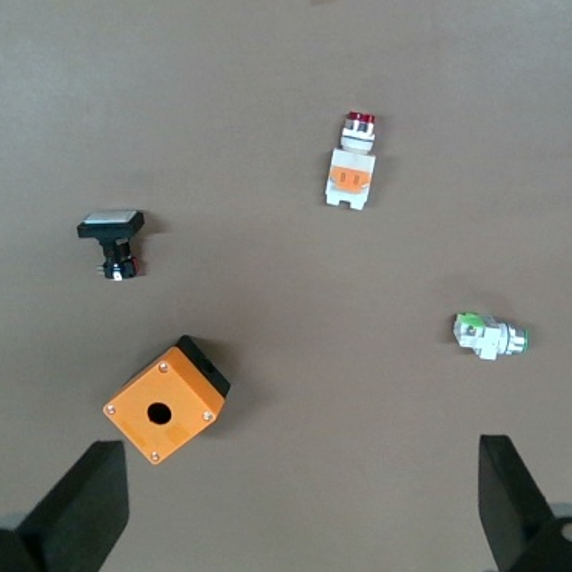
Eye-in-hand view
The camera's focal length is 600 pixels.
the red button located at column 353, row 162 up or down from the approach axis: up
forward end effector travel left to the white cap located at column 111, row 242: 37.2 cm
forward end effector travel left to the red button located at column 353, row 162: 36.1 cm
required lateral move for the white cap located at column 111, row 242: left
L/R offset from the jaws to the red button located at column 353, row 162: right 1.8 cm
